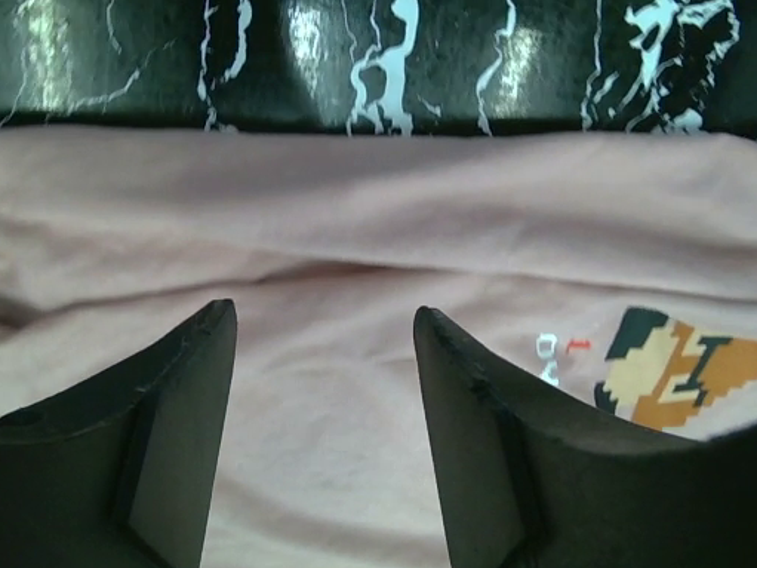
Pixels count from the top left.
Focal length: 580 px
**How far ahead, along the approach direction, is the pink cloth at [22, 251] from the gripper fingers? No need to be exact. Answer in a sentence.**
The forward distance from the fingertips along the gripper's pointing direction to the pink cloth at [22, 251] is 4 centimeters.

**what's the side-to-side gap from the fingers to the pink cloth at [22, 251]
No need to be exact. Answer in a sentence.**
I need to move sideways to line up with the pink cloth at [22, 251], and the move is 10 centimeters left.

